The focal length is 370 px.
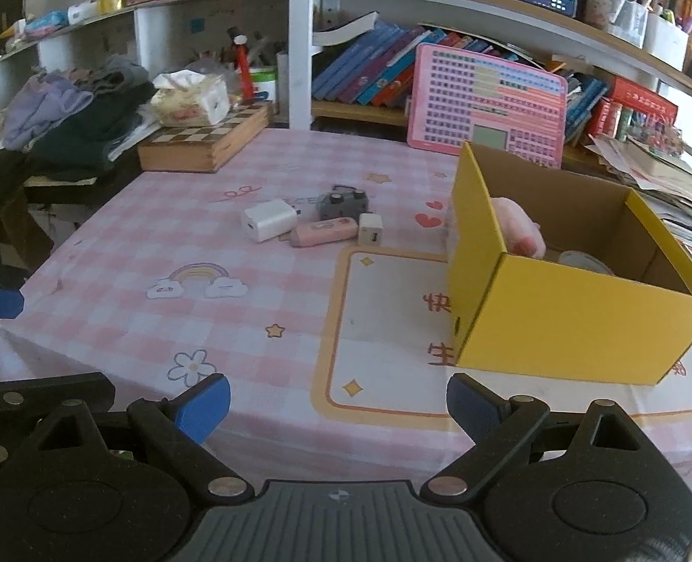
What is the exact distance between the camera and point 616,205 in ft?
1.27

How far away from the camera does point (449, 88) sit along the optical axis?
64.1cm

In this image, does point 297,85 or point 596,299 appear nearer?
point 596,299

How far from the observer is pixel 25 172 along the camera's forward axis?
519 millimetres

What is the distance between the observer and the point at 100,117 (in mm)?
545

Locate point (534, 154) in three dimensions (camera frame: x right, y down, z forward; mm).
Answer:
(378, -256, 657)

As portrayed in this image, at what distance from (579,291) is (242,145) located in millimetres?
589

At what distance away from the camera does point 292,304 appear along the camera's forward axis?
348 mm

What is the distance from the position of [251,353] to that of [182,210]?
0.27 metres

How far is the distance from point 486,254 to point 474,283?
30mm

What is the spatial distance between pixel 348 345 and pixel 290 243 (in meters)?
0.16

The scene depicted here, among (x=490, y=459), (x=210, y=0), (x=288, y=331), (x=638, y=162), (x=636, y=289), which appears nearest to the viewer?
(x=490, y=459)

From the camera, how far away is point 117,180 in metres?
0.52

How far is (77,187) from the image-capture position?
0.52 metres

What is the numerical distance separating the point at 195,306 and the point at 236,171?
301 millimetres

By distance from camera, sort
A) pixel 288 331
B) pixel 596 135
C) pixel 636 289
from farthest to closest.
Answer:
pixel 596 135 > pixel 288 331 > pixel 636 289

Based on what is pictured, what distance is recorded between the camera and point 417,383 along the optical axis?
0.29 m

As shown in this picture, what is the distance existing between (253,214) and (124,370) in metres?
0.22

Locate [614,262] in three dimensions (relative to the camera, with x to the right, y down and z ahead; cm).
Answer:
(35.4, -2.6, 40.4)

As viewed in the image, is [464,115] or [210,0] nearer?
[464,115]

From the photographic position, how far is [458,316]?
32.1 centimetres

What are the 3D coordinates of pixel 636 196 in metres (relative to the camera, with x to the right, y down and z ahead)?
(0.367, -0.109, 0.361)

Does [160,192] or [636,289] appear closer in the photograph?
[636,289]
